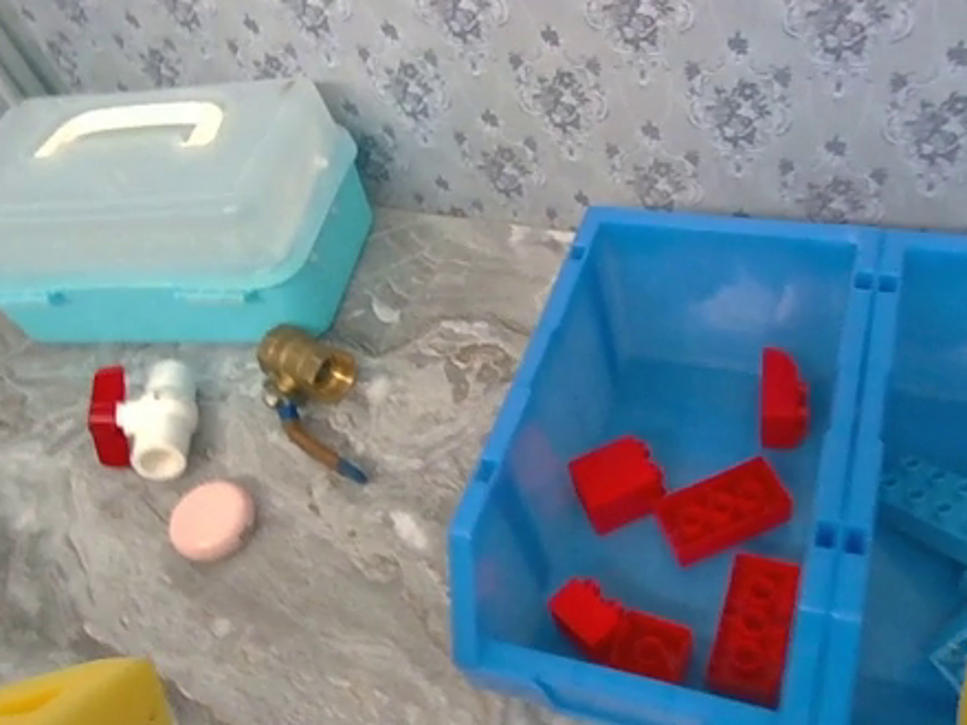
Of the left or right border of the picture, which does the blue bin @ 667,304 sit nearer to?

right

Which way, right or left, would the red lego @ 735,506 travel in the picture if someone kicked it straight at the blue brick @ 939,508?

right

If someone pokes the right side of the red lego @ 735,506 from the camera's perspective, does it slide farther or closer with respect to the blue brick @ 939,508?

farther

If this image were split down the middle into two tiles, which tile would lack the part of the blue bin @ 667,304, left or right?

left

